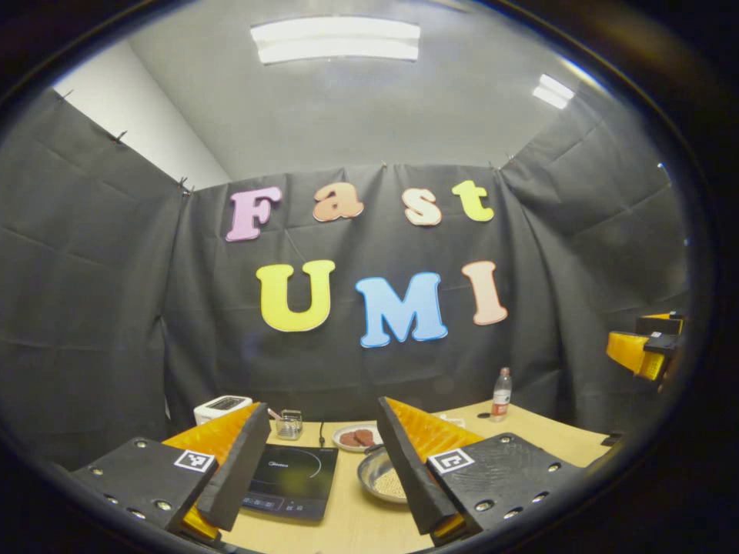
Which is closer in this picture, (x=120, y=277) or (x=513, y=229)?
(x=120, y=277)

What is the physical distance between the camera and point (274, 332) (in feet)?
3.12

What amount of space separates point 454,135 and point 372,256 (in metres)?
2.22

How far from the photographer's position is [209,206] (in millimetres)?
1145

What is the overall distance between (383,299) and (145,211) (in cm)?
130.7

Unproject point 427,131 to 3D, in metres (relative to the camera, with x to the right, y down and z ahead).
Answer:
(0.706, -1.755, 2.174)

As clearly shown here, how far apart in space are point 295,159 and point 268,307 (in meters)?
2.30

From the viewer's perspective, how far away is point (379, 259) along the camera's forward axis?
106.8cm

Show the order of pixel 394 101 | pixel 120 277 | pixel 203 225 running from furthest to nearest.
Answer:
pixel 394 101, pixel 203 225, pixel 120 277

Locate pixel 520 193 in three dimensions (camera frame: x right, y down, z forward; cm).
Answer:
(83.1, -49.5, 107.0)

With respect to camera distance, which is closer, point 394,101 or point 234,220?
point 234,220

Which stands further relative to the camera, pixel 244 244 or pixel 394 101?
pixel 394 101

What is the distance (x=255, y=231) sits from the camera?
43.24 inches

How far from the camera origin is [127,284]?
0.70m

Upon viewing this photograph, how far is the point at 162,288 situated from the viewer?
91.0cm

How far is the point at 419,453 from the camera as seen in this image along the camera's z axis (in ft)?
0.27

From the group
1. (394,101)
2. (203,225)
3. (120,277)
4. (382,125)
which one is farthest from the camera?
(382,125)

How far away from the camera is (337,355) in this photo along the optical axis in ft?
3.10

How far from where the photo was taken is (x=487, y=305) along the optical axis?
1009 millimetres

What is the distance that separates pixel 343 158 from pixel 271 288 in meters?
2.24

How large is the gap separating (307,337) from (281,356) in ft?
0.48

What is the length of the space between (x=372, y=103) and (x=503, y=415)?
272.7 cm

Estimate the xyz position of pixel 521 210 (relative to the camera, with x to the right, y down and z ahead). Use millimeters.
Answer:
(799, -380, 1055)
